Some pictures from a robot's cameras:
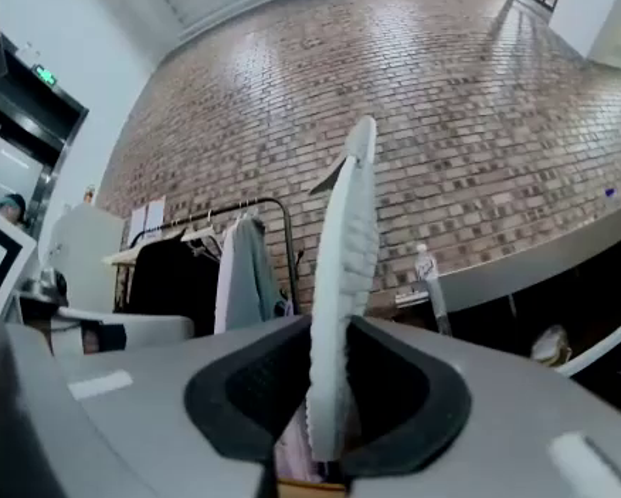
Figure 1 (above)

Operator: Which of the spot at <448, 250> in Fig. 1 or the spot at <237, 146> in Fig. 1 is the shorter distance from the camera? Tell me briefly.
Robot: The spot at <448, 250> in Fig. 1 is closer.
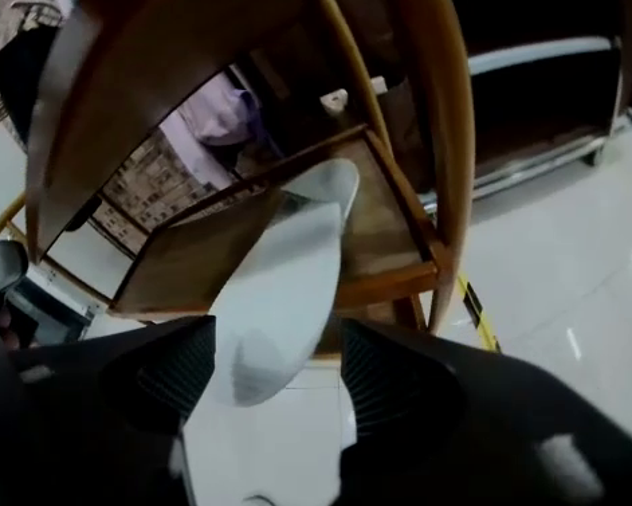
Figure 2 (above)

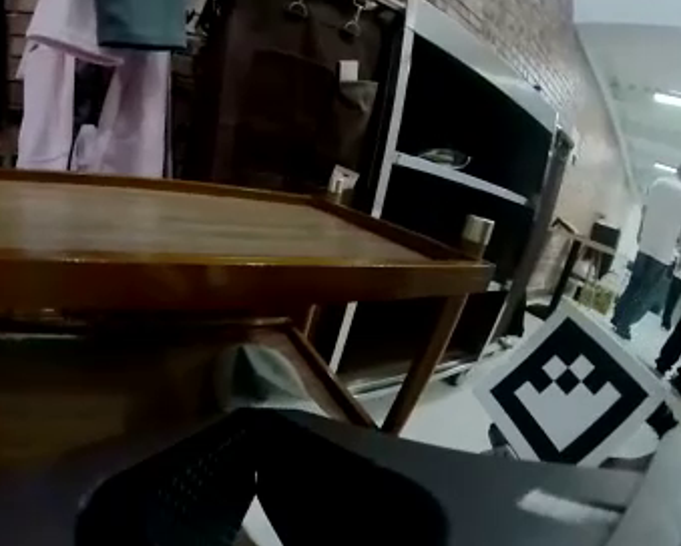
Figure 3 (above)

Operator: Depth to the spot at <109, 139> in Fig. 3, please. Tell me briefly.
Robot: About 34.9 centimeters.
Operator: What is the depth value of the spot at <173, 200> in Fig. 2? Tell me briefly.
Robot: 97.9 centimeters or so.
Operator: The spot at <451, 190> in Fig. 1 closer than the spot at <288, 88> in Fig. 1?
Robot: Yes.
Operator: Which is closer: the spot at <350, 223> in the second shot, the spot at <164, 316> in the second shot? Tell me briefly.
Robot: Should be the spot at <350, 223> in the second shot.
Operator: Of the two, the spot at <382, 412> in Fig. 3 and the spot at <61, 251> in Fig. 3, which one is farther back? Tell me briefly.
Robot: The spot at <382, 412> in Fig. 3 is further away.
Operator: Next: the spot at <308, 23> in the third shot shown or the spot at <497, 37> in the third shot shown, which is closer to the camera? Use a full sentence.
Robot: The spot at <308, 23> in the third shot shown sits closer.
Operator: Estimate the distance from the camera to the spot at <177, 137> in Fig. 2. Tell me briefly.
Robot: About 40.8 centimeters from the camera.
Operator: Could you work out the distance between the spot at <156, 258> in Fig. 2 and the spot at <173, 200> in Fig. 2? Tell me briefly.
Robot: Around 77.9 centimeters.
